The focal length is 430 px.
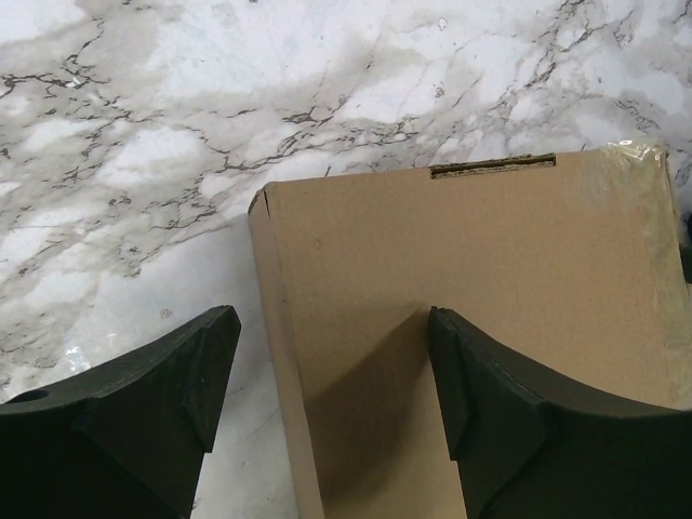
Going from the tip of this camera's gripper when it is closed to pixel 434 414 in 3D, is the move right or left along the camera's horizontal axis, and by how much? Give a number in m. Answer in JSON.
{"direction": "right", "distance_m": 0.036}

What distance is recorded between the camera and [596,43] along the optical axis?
0.276m

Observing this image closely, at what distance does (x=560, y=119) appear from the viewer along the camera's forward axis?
26.1 cm

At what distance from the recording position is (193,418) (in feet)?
0.360

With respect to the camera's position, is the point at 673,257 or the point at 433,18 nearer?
the point at 673,257

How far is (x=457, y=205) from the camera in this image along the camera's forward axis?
0.513 ft

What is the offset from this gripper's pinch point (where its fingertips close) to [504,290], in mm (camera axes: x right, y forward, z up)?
(65, 11, 9)

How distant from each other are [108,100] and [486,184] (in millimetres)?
159

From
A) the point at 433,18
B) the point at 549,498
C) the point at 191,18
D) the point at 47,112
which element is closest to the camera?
the point at 549,498

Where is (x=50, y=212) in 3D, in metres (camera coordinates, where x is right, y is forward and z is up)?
(-0.120, 0.167, 0.021)

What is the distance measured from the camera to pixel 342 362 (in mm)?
137

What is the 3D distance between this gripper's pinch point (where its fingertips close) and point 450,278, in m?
0.045

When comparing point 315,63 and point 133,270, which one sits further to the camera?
point 315,63

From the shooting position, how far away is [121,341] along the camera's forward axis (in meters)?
0.173

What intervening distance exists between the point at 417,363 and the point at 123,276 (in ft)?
0.408

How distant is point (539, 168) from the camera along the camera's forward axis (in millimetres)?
170

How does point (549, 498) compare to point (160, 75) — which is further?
point (160, 75)

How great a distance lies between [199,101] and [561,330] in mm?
183

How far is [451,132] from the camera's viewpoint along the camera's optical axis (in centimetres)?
23.3

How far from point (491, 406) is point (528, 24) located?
25.9 cm

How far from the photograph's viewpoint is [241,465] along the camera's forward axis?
0.186 meters

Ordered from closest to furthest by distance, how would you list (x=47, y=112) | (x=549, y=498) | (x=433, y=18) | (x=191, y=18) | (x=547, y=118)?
1. (x=549, y=498)
2. (x=47, y=112)
3. (x=191, y=18)
4. (x=433, y=18)
5. (x=547, y=118)

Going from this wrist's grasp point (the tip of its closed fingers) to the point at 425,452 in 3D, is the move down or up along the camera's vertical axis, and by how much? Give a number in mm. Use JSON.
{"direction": "down", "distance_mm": 46}

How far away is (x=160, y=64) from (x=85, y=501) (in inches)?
6.95

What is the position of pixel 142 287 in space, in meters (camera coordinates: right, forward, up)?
(-0.087, 0.177, -0.009)

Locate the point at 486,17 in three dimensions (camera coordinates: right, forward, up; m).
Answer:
(0.080, 0.246, 0.145)

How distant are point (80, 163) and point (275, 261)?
0.330 feet
